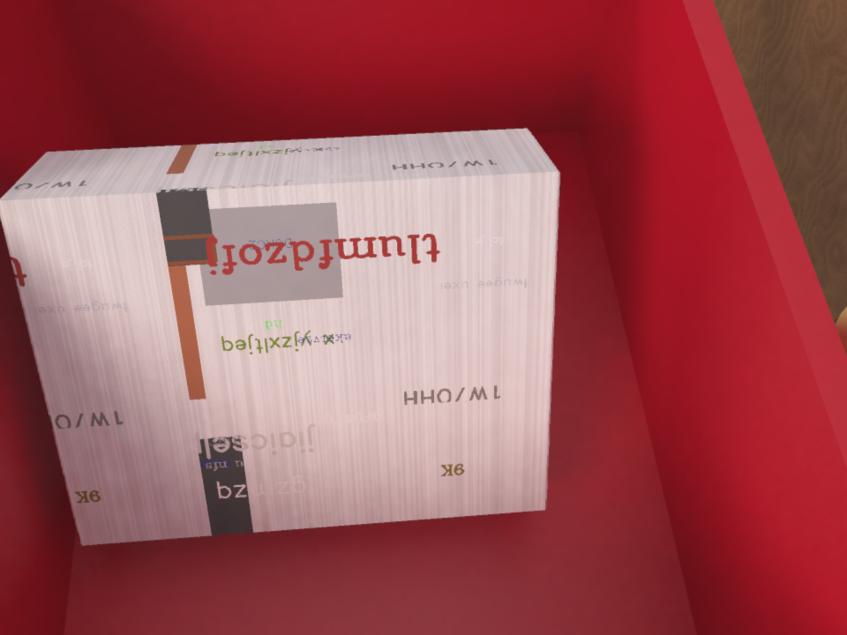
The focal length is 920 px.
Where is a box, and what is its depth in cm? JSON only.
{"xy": [292, 329], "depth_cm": 35.2}
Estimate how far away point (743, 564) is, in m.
0.349
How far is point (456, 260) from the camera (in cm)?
34.5
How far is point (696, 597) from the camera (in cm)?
40.3
